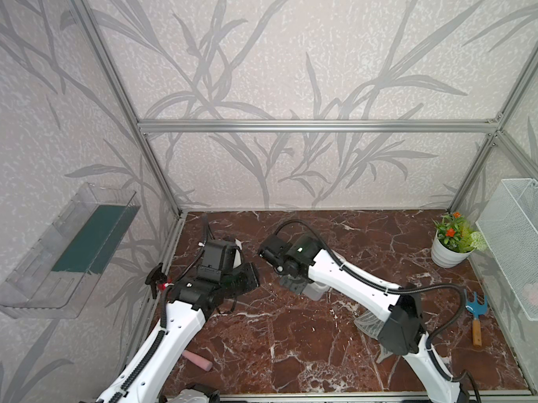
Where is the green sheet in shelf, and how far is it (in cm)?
(96, 247), 63.8 cm
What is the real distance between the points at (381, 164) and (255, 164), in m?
0.478
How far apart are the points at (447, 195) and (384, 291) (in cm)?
85.8
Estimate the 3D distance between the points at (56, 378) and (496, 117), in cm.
143.1
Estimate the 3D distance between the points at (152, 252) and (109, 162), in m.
0.362
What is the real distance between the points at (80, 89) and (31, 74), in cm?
13.9
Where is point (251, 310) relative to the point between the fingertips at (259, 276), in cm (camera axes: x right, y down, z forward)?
-4.8, 13.0, 15.4
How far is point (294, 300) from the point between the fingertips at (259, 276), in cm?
22.2
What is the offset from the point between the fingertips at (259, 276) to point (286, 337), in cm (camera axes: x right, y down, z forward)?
7.0, 19.8, 9.5
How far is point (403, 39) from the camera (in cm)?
79.1
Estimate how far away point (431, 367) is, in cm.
59.7
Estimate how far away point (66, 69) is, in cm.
70.0
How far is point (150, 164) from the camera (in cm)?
104.7
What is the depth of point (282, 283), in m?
0.764
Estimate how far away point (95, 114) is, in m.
0.797
